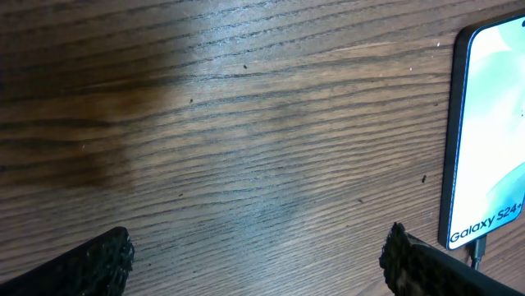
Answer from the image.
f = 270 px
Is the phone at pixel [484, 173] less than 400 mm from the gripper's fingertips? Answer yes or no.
Yes
